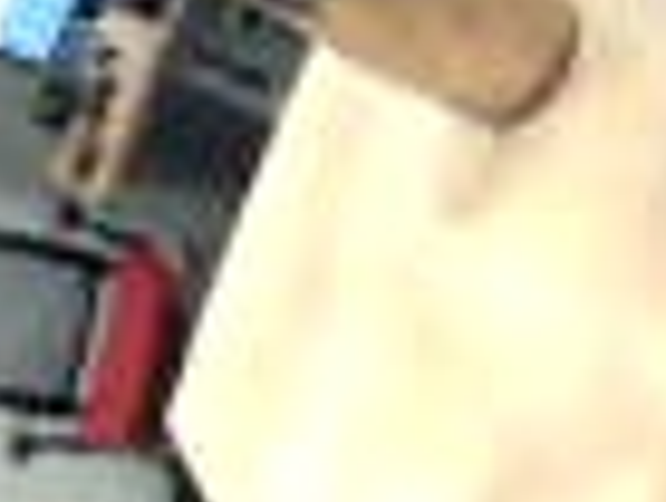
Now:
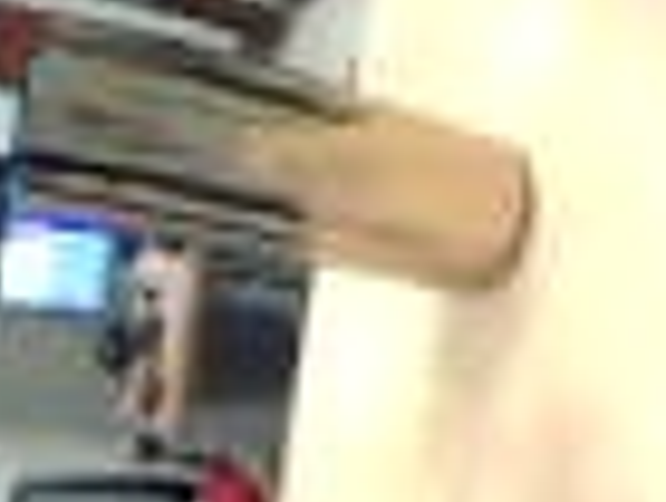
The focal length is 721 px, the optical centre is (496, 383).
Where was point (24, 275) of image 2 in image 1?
out of view
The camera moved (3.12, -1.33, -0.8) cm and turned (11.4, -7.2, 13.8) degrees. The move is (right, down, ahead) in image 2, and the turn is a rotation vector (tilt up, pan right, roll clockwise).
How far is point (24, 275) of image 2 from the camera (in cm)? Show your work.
Same point in image 1: out of view, so can't triangulate
Depth ≈ 186.8 cm
